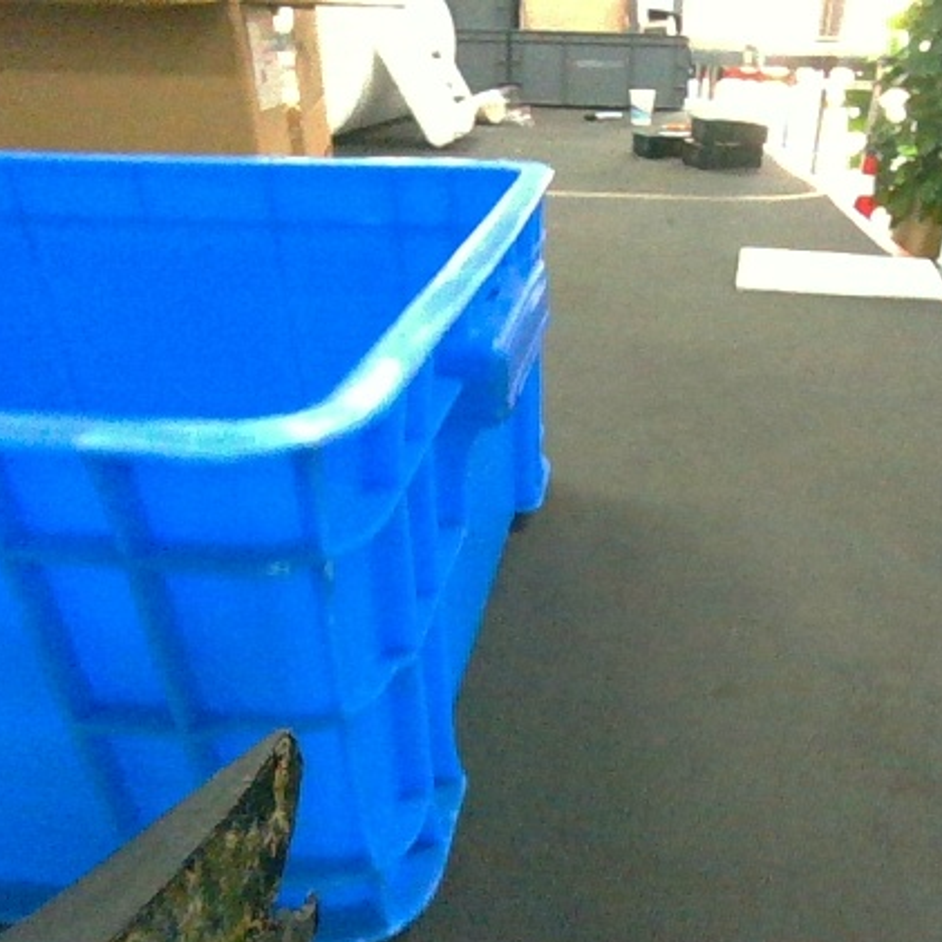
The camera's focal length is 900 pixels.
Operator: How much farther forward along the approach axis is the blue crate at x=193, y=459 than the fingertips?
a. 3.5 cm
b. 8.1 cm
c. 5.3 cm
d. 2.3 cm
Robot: b.
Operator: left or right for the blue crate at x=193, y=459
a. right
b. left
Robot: b.
